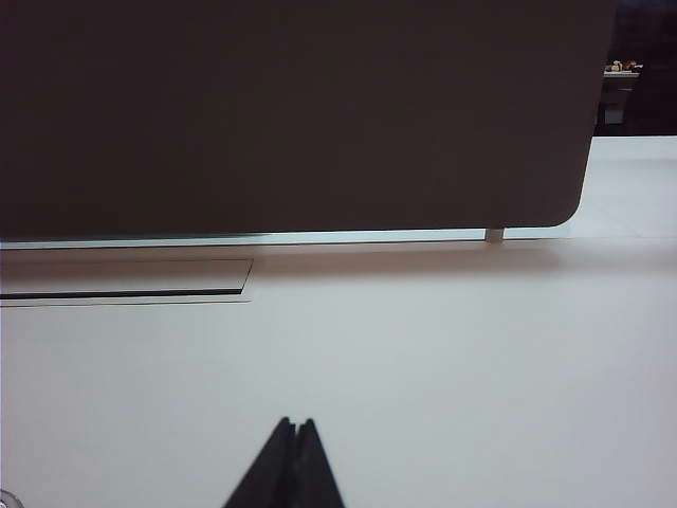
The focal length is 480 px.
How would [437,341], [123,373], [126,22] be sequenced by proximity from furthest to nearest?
[126,22] > [437,341] > [123,373]

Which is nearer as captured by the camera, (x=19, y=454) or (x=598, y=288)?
(x=19, y=454)

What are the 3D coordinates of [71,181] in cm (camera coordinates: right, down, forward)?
(-32.9, -8.6, 58.3)

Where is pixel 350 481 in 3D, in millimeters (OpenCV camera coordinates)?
(4, 143, 303)

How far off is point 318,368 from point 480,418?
0.445ft

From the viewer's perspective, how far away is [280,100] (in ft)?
1.773

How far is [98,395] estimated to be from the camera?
0.381m

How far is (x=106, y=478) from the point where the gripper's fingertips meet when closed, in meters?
0.274

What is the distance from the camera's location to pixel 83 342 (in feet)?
1.478

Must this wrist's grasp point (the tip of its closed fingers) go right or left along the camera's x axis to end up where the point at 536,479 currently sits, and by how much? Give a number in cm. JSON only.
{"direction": "right", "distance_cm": 12.9}

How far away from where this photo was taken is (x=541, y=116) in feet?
1.820

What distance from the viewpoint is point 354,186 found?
59.4 centimetres

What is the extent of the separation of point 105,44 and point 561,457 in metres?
0.562

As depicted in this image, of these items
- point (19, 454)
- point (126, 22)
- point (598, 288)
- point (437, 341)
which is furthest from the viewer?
point (598, 288)

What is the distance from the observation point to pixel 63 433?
342 millimetres

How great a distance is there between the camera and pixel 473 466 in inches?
12.30

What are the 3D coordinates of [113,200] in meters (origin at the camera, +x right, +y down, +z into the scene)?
(-0.285, -0.064, 0.596)

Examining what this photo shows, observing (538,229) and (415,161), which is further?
(538,229)

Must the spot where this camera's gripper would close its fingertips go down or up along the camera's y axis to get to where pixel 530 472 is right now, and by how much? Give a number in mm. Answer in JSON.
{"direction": "down", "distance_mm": 103}

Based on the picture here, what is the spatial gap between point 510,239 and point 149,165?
18.97 inches

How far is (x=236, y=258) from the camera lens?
24.46 inches

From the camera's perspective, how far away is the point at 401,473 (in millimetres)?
307

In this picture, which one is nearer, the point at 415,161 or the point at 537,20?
the point at 537,20

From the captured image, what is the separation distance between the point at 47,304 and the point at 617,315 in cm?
59.1

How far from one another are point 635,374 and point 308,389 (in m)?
0.269

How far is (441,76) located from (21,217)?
0.538m

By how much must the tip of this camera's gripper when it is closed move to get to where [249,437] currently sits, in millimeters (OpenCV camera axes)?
(-58, 92, 241)
